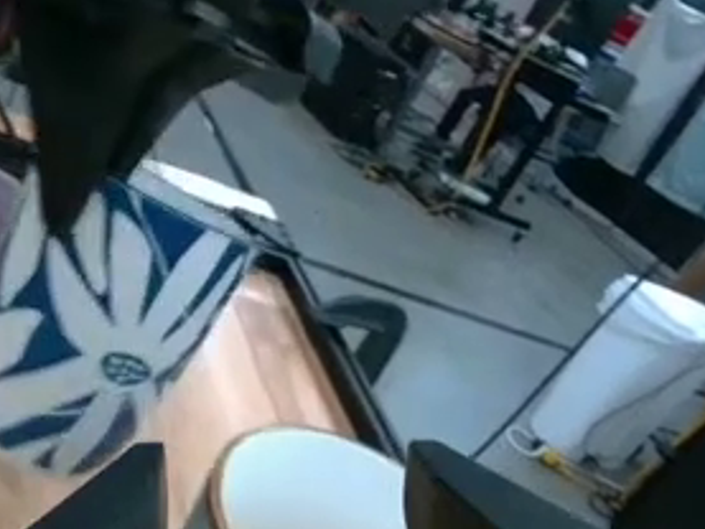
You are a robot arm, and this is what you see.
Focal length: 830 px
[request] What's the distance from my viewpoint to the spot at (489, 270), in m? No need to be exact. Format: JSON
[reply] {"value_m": 4.35}
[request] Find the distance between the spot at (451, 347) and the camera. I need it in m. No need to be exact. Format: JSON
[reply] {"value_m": 3.33}
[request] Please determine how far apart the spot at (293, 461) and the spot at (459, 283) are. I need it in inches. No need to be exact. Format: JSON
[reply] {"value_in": 147}
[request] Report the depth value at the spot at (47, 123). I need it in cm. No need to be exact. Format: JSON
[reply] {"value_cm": 26}
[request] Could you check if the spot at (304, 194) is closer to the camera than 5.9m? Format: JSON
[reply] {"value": true}
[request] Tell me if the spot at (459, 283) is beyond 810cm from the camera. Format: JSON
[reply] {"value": false}
